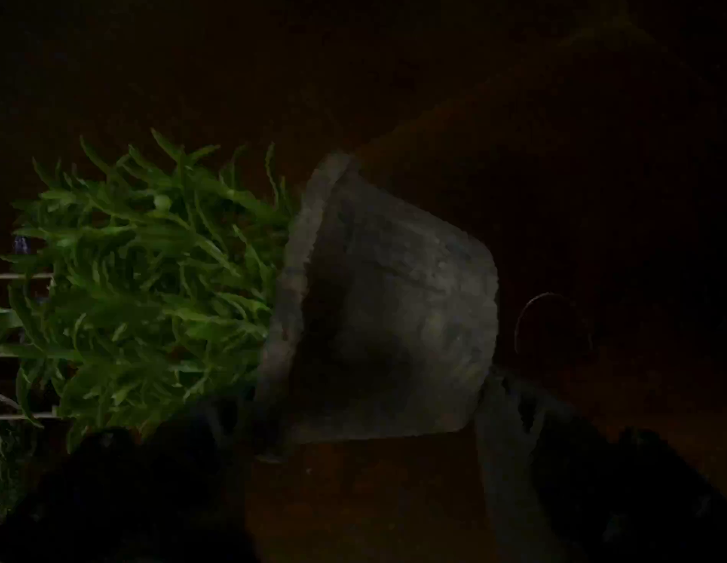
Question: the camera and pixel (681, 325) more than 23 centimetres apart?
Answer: Nope

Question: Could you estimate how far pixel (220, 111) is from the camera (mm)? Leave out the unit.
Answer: 246

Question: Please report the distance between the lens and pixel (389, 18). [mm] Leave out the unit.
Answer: 203

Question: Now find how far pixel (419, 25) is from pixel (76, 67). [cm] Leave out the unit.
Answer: 22.3

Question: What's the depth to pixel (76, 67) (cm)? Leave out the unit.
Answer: 20.8

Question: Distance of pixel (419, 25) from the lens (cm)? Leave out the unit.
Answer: 20.6

